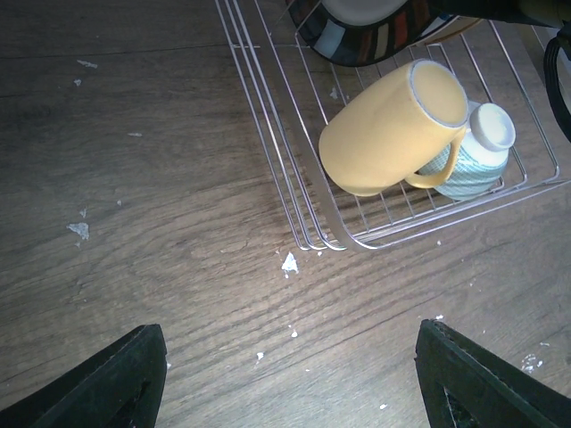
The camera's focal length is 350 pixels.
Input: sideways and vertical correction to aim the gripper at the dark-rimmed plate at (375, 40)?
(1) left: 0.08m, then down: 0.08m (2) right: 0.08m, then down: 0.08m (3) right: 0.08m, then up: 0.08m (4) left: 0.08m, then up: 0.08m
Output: (3) right: 0.08m, then up: 0.08m
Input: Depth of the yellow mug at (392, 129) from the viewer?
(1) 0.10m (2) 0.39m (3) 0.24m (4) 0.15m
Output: (3) 0.24m
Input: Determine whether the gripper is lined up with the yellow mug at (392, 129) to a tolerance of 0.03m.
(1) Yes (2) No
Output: (2) No
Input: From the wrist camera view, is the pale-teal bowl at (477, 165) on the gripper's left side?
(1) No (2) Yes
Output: (1) No
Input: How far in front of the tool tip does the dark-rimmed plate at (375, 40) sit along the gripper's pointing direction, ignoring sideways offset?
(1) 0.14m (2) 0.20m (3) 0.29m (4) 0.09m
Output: (3) 0.29m
